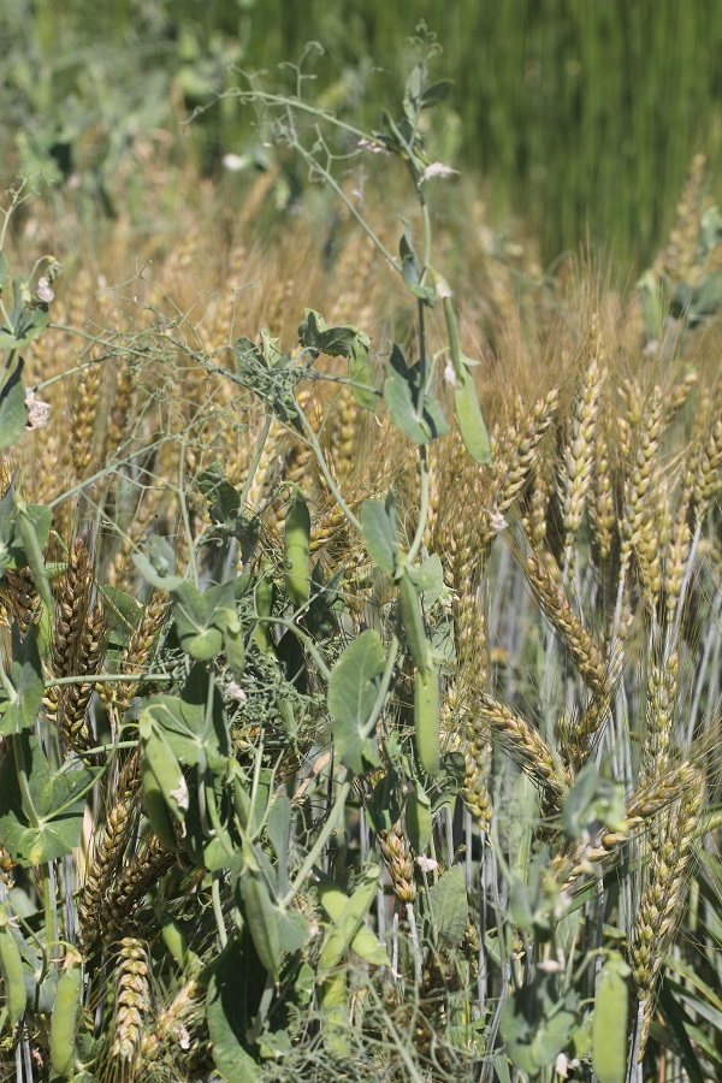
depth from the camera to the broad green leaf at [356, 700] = 78 centimeters
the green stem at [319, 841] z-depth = 75 centimeters
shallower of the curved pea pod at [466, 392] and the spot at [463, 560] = the curved pea pod at [466, 392]
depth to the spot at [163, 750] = 76 centimeters
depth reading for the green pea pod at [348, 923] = 77 centimeters
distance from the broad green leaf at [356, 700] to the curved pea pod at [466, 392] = 15 centimeters
